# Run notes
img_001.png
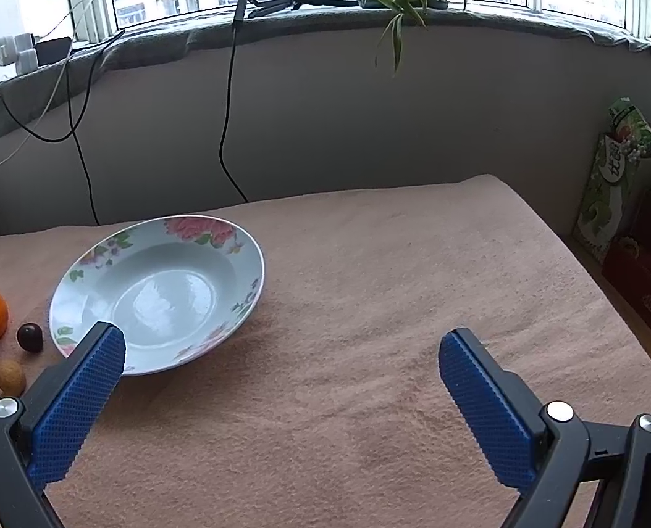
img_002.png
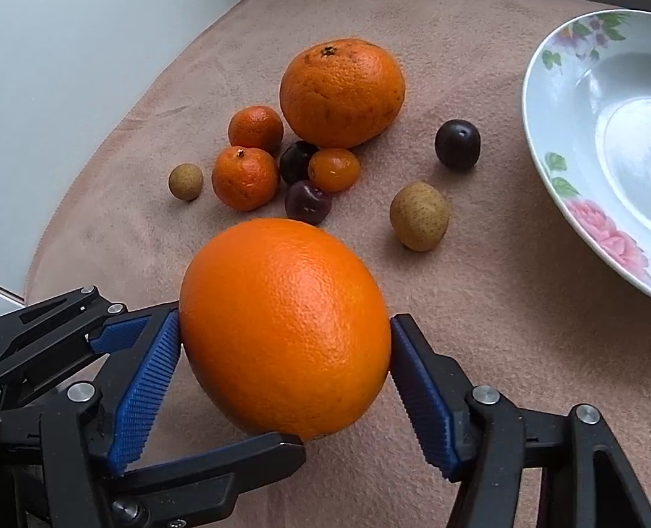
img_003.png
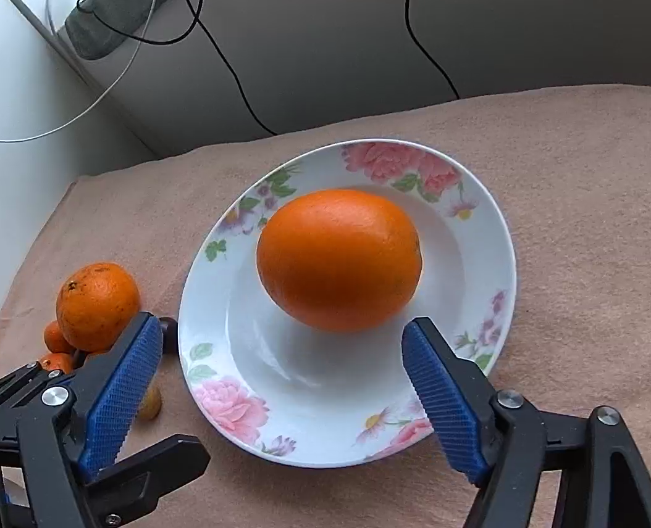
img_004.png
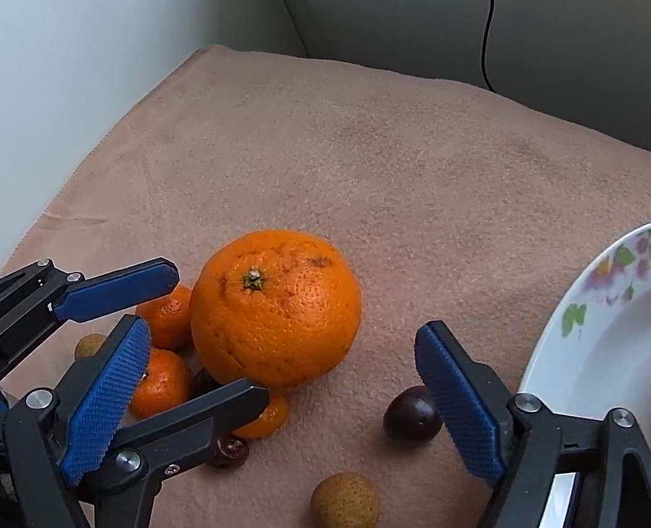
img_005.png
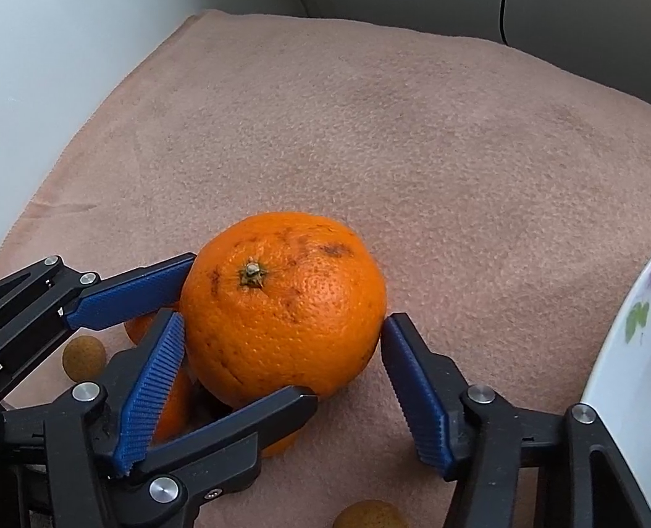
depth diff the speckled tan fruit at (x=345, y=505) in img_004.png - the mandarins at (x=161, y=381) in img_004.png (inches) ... -1.6
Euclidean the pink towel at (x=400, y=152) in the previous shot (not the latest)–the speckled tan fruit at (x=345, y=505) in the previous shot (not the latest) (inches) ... 7.1
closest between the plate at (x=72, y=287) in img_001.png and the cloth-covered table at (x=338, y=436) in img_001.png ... cloth-covered table
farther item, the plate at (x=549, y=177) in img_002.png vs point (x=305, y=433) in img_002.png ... plate at (x=549, y=177) in img_002.png
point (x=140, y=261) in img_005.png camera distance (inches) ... 7.8
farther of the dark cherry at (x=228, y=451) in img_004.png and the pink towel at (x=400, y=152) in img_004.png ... pink towel
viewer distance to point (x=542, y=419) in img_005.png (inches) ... 3.0
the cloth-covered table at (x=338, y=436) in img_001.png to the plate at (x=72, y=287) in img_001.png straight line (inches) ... 9.6
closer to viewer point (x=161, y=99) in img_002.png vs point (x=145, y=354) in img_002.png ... point (x=145, y=354) in img_002.png
